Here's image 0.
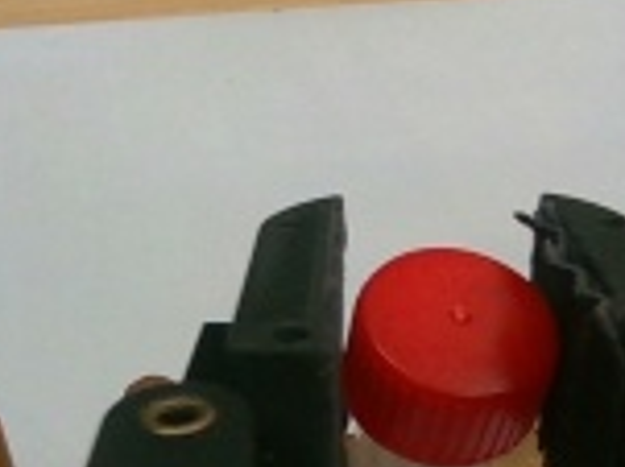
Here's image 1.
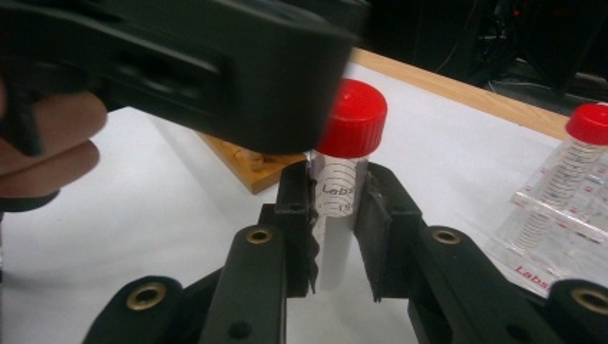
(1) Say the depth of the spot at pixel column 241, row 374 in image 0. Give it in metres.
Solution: 0.074 metres
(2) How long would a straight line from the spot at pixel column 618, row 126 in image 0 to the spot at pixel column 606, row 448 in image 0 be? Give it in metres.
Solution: 0.283 metres
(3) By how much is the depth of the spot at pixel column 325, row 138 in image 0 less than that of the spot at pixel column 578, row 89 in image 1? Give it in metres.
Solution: 1.300 metres
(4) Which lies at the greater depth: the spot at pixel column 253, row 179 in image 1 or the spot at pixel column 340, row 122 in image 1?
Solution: the spot at pixel column 253, row 179 in image 1
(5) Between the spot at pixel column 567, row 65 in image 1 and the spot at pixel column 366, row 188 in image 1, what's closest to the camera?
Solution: the spot at pixel column 366, row 188 in image 1
